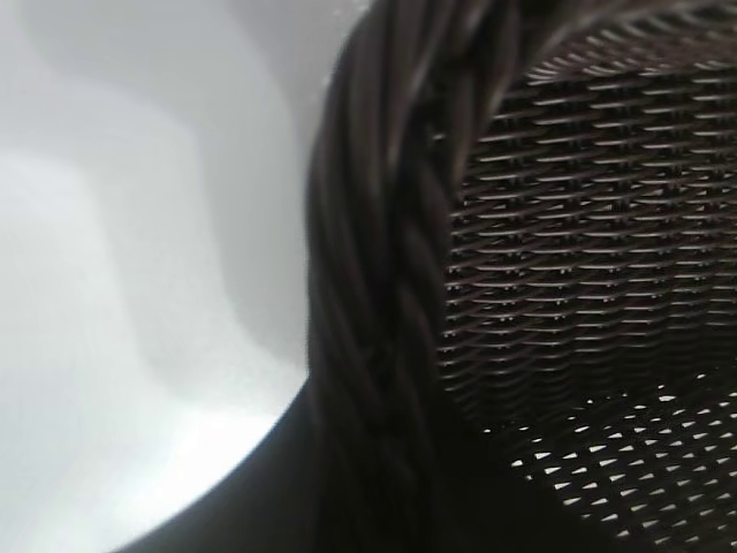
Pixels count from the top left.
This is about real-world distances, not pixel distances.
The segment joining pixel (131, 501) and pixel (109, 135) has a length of 0.124 m.
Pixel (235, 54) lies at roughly 0.173 m from the camera.
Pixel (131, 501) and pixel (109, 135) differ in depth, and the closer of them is pixel (109, 135).
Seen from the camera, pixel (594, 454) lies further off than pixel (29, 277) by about 0.040 m.
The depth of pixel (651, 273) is 0.213 m.
